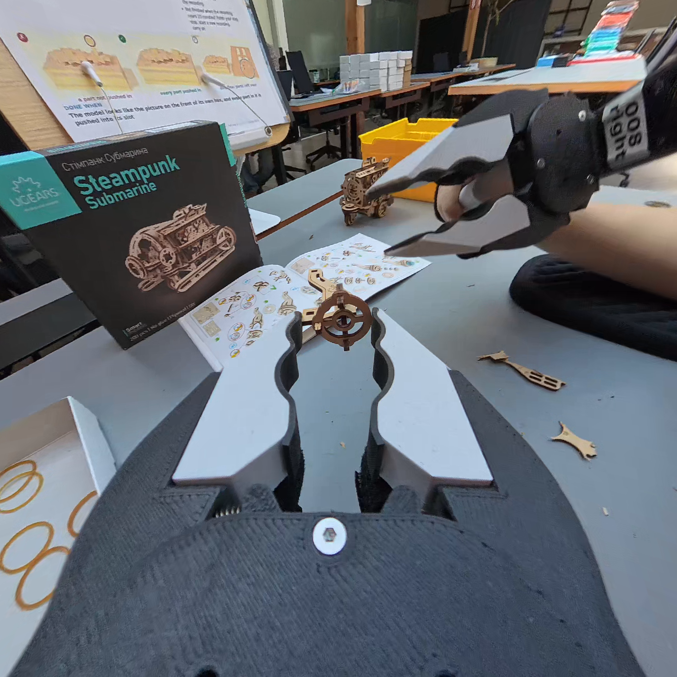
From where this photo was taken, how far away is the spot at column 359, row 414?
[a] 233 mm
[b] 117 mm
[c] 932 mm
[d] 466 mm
[a]

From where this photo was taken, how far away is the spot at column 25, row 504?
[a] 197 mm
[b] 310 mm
[a]

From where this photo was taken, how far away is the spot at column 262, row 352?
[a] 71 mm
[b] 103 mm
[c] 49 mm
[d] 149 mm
[b]

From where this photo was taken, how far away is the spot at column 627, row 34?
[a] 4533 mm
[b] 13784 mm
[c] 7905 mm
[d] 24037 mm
[a]

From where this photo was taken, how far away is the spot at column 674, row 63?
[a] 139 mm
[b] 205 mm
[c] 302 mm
[a]

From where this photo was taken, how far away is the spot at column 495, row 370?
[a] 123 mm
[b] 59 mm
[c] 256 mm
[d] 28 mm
[c]

